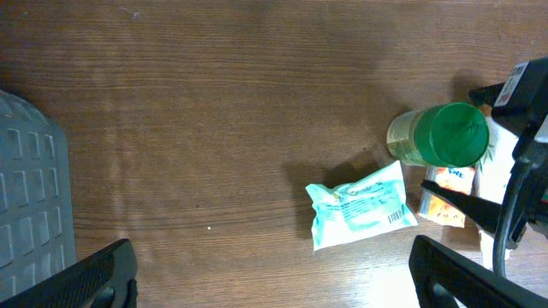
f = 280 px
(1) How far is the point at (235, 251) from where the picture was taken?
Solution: 0.329 meters
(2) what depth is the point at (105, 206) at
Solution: 0.310 meters
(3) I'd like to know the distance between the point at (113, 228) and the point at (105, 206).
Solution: 0.026 meters
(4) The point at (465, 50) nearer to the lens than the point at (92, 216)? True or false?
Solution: False
